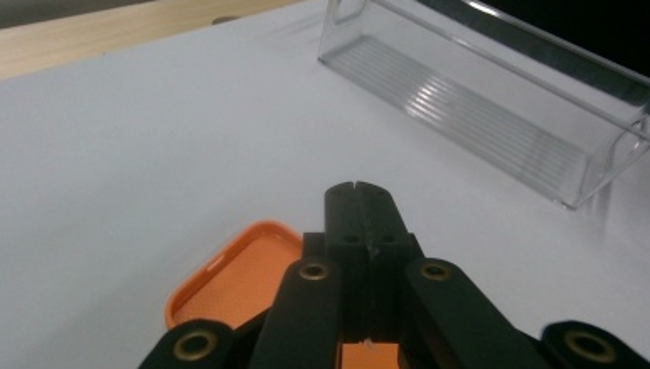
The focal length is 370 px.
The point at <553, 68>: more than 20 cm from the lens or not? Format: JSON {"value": true}
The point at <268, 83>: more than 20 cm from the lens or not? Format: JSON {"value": true}
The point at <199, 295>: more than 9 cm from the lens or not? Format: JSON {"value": true}
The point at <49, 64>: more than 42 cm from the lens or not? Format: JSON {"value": false}
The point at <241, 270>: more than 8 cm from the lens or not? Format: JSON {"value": true}
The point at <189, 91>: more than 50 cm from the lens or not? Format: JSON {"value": false}
